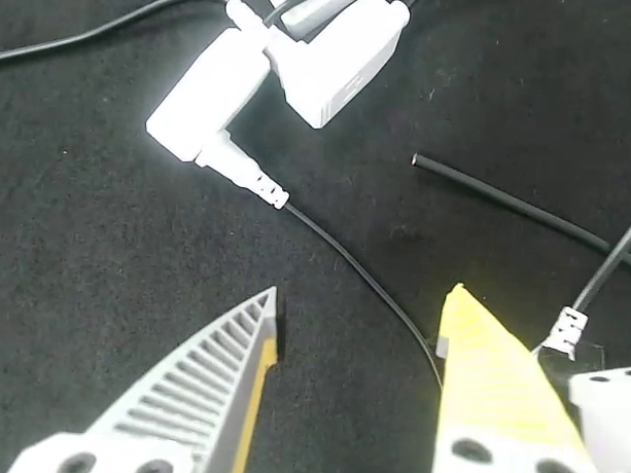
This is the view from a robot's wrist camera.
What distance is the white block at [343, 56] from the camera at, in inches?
6.7 in.
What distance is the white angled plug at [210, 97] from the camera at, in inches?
6.5 in.
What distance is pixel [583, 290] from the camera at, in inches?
8.0 in.
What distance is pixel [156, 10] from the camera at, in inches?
7.6 in.
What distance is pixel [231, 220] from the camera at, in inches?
7.7 in.
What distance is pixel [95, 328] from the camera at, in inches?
7.5 in.
